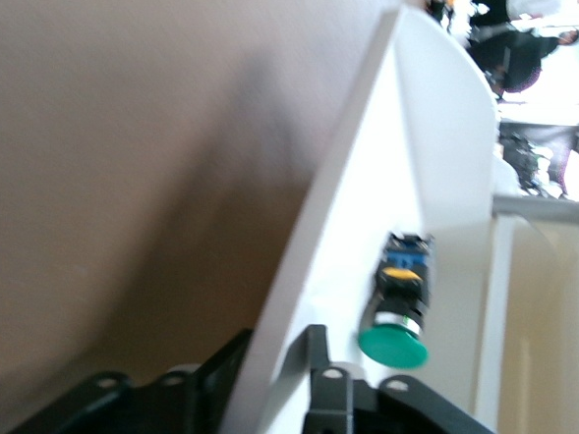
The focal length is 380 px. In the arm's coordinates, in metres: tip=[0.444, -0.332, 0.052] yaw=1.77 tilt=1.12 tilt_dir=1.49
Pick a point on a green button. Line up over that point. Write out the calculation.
Green button: pixel (389, 345)
Spot straight below the gripper: (177, 311)
Error right in the picture ≈ 0.060 m
Error up in the picture ≈ -0.032 m
Picture right, in the arm's axes = (cos(yaw), sin(yaw)) = (cos(1.77), sin(1.77)) = (-0.198, 0.980)
Picture up, in the arm's axes = (-sin(yaw), cos(yaw)) = (-0.980, -0.198)
Move = error right × picture right + error up × picture up = 0.060 × (-0.198, 0.980) + (-0.032) × (-0.980, -0.198) = (0.019, 0.065) m
Target = tip + move = (0.444, -0.332) + (0.019, 0.065) = (0.463, -0.267) m
Distance to move = √(0.019² + 0.065²) = 0.068 m
Lined up to begin with (within 0.02 m)? 0.068 ≥ 0.02, so no
